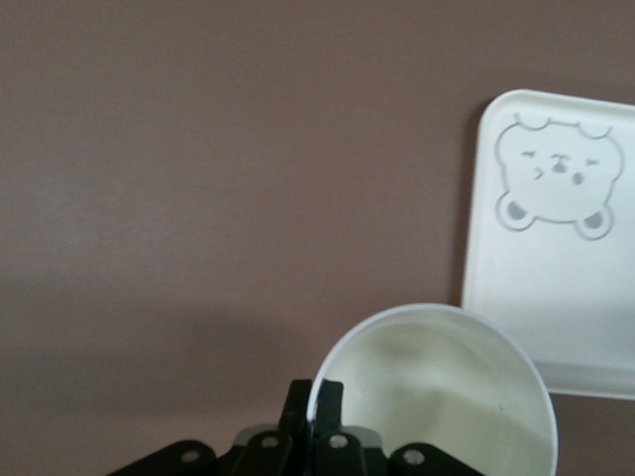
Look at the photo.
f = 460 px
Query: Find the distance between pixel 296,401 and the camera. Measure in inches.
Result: 5.7 inches
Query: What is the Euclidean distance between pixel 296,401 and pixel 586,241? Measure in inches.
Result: 11.4 inches
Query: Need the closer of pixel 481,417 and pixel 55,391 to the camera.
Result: pixel 481,417
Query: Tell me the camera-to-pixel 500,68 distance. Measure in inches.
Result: 13.6 inches
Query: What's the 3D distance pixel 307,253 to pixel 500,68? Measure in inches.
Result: 8.1 inches
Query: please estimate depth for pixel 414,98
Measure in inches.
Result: 13.5 inches
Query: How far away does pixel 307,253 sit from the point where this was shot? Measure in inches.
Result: 13.2 inches
